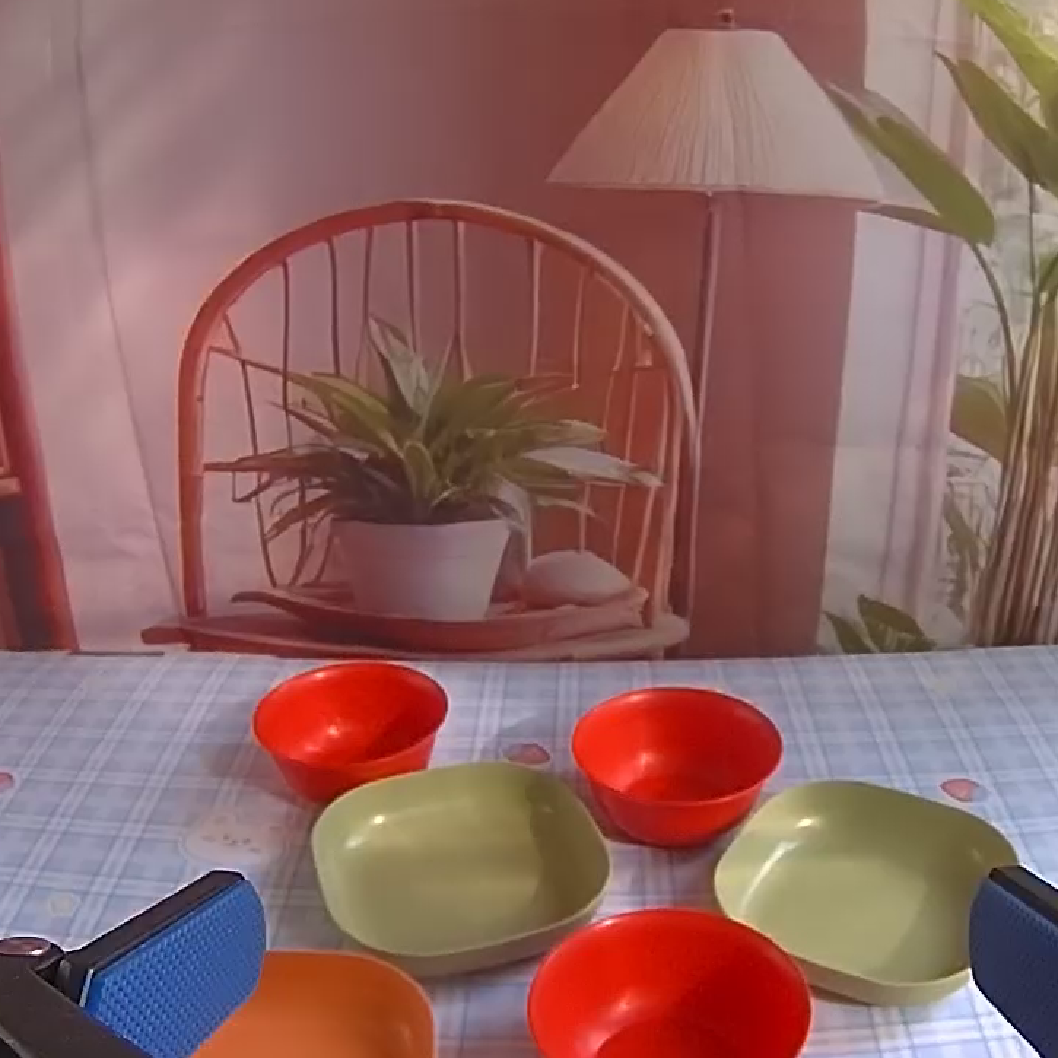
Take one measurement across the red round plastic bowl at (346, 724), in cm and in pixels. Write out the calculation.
Actual size: about 11.5 cm
Opposite edges: (269, 753), (444, 691)
Apparent size = sqrt((444 - 269)^2 + (753 - 691)^2) = 186 px
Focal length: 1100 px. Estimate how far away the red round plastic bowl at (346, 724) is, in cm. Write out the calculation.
Distance = focal length * actual size / apparent size = 1100 * 11.5 / 186 = 68.0 cm
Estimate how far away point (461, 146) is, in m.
0.72
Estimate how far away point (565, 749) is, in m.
0.69
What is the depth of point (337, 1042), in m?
0.46
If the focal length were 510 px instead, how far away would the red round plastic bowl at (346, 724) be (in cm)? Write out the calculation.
Distance = focal length * actual size / apparent size = 510 * 11.5 / 186 = 31.5 cm
